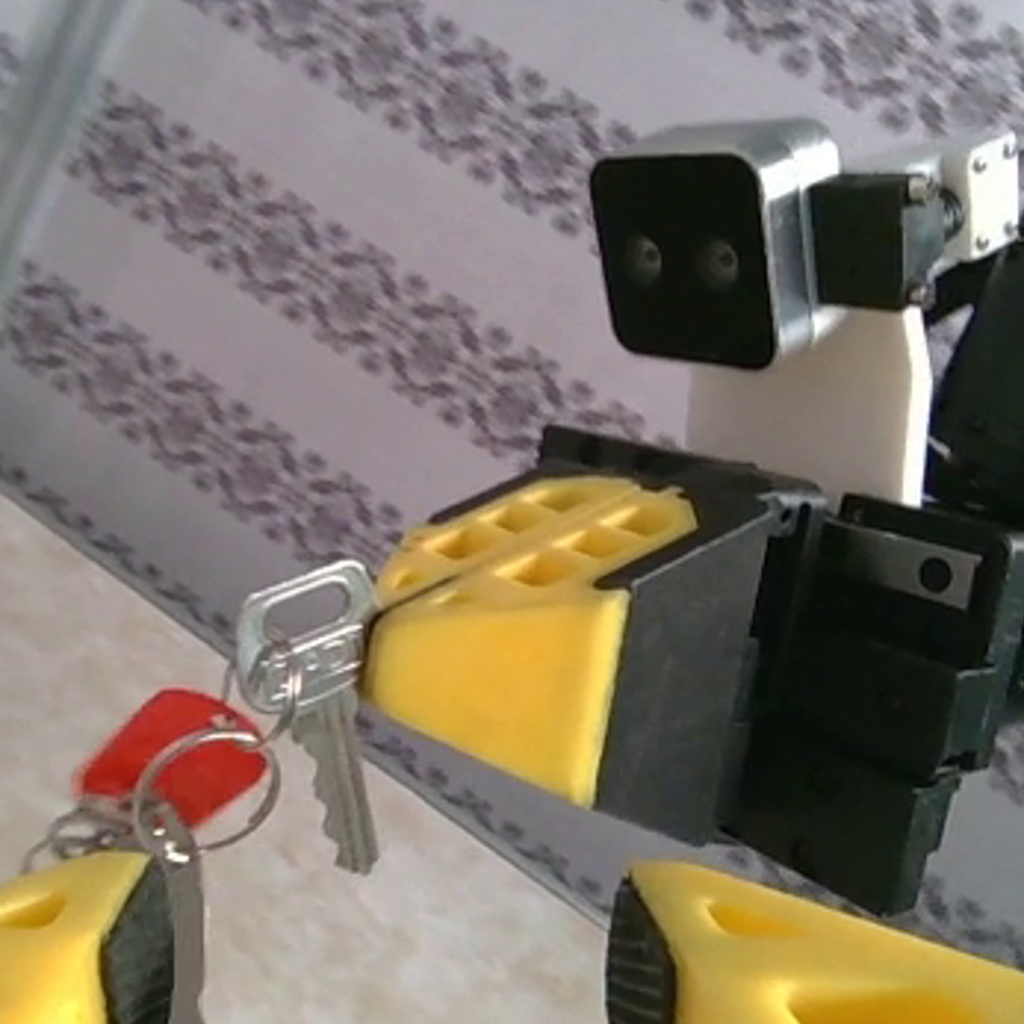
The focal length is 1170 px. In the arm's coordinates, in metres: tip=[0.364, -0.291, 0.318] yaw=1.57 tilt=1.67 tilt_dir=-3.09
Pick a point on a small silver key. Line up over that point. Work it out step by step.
Small silver key: pixel (308, 662)
Spot straight below the gripper: below the picture
Error right in the picture ≈ -0.001 m
Error up in the picture ≈ 0.080 m
Picture right, in the arm's axes = (cos(yaw), sin(yaw)) = (cos(1.57), sin(1.57)) = (0.001, 1.000)
Picture up, in the arm's axes = (-sin(yaw), cos(yaw)) = (-1.000, 0.001)
Move = error right × picture right + error up × picture up = -0.001 × (0.001, 1.000) + 0.080 × (-1.000, 0.001) = (-0.080, -0.001) m
New position = tip + move = (0.364, -0.291) + (-0.080, -0.001) = (0.284, -0.292) m
Length of the move = √((-0.080)² + (-0.001)²) = 0.080 m
Lined up already (within 0.02 m)? 0.080 ≥ 0.02, so no
